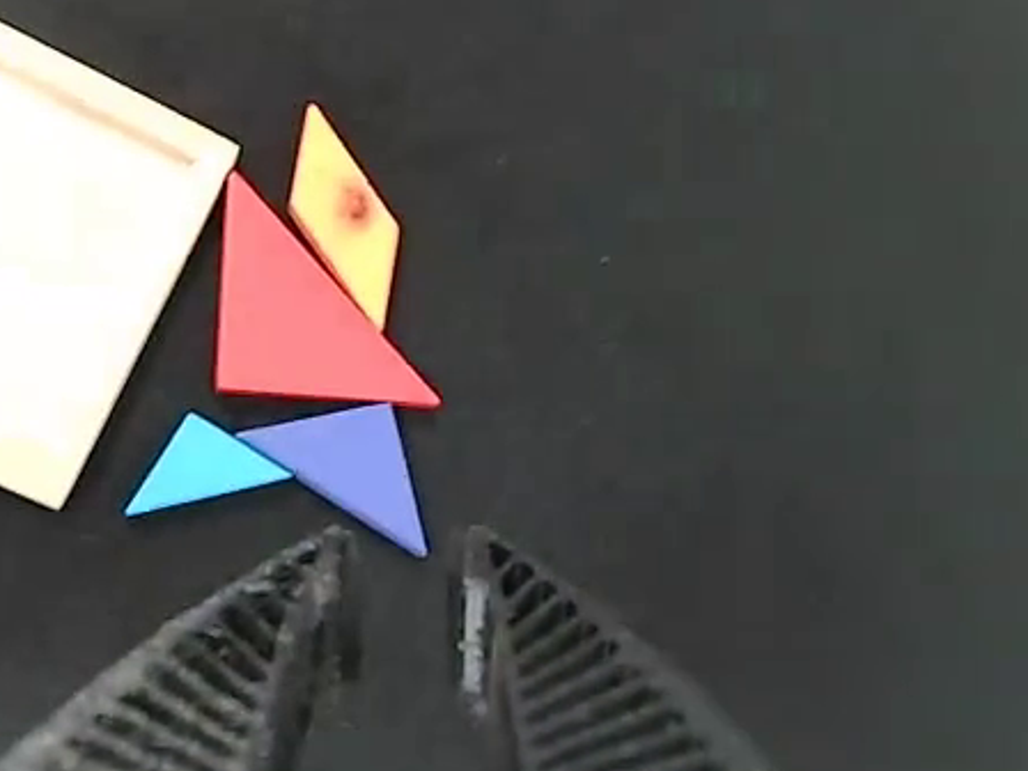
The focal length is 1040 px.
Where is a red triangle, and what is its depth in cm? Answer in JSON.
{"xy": [287, 310], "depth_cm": 31.1}
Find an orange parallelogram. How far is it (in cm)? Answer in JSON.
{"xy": [345, 209], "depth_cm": 32.0}
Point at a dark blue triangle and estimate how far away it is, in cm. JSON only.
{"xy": [347, 462], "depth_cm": 30.9}
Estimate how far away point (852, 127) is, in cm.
38.7
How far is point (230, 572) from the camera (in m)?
0.298
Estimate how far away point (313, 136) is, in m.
0.316
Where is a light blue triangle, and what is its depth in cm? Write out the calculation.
Location: (203, 466)
Edges: (189, 414), (209, 499)
Apparent size = sqrt((209 - 189)**2 + (499 - 414)**2) = 87 px
True size ~ 2.5 cm
Distance from the camera = focal length * true size / apparent size = 1040 * 2.5 / 87 = 29.9 cm
